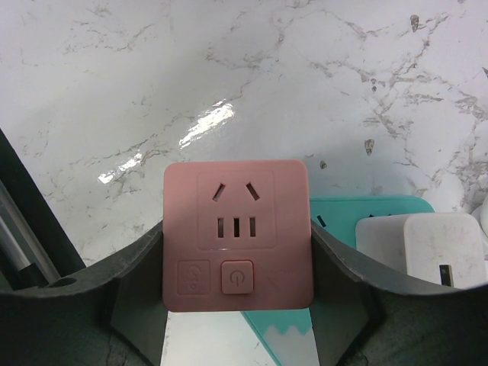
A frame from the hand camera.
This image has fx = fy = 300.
Which way, right or left in the camera view, would the pink square plug adapter seen at (236, 229) need to slide to close the horizontal gap with the teal power strip seen at (366, 213)?
right

If the teal power strip seen at (366, 213) is the target, which direction of camera turn would correct the aim, left or right?
right

Which arrow key, left or right, moves a cursor on this image from the pink square plug adapter seen at (236, 229) toward the white charger seen at (423, 245)?
right

